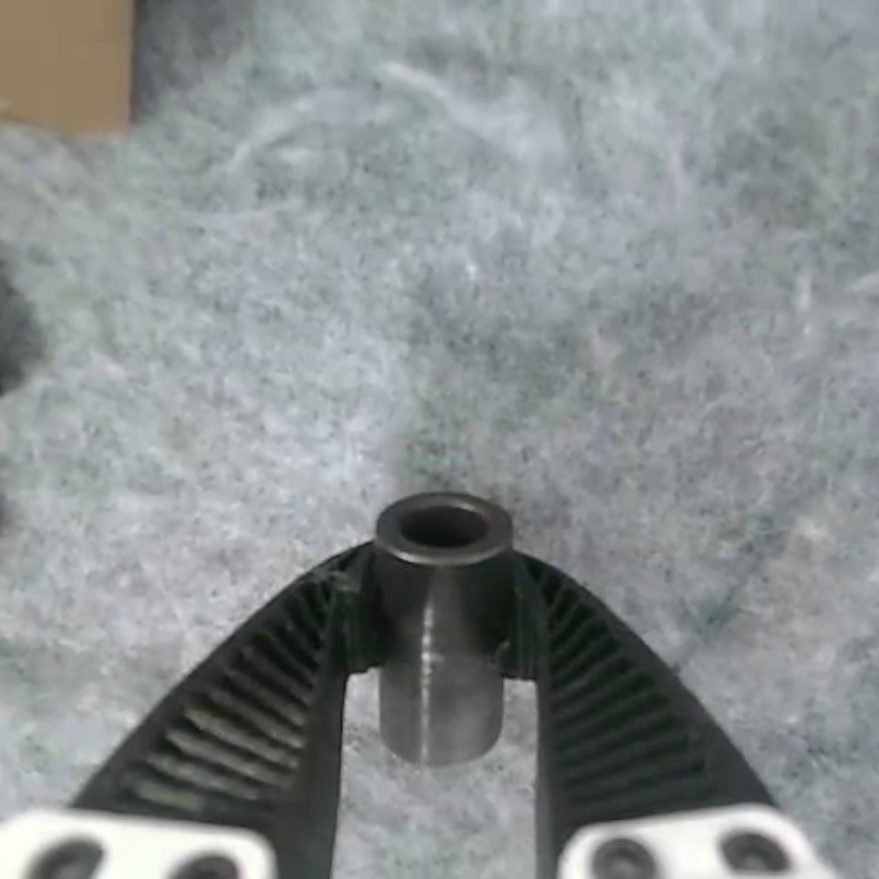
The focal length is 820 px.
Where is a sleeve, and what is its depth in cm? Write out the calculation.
Pixel: (440, 651)
Edges: (448, 493), (448, 764)
Apparent size = 764 - 493 = 271 px
True size ≈ 3.9 cm
Depth = focal length * true size / apparent size = 820 * 3.9 / 271 = 11.8 cm
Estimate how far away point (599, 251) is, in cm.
12.3
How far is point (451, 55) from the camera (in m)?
0.12
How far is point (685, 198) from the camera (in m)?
0.12
